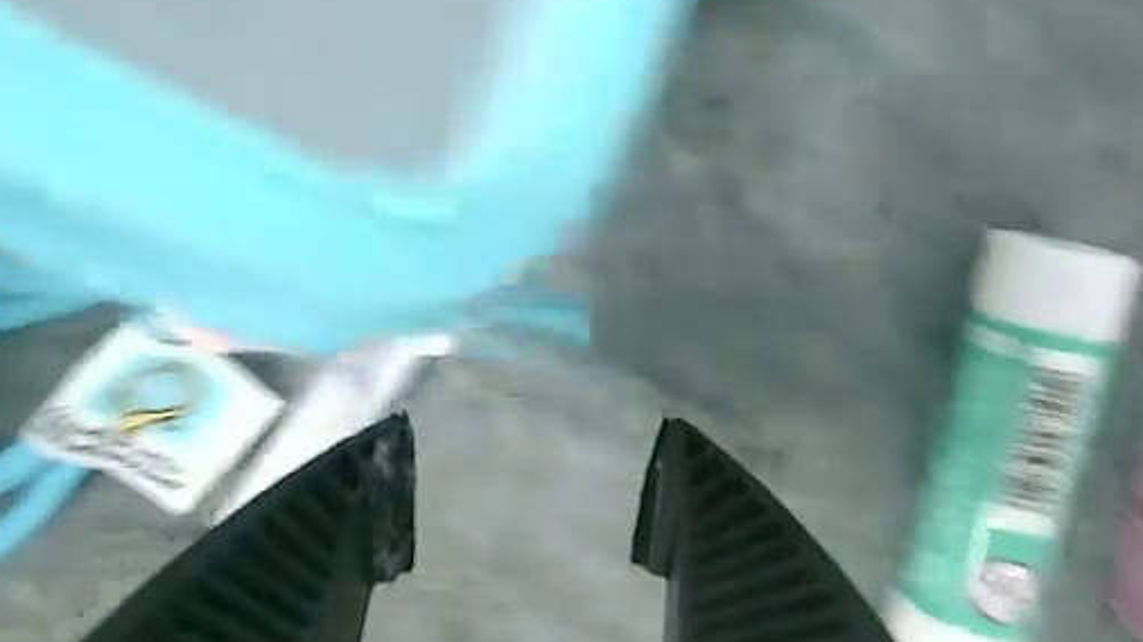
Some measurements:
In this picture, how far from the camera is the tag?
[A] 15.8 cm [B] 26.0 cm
A
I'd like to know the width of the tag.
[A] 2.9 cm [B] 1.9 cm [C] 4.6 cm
A
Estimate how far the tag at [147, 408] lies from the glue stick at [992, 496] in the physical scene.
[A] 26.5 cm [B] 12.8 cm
B
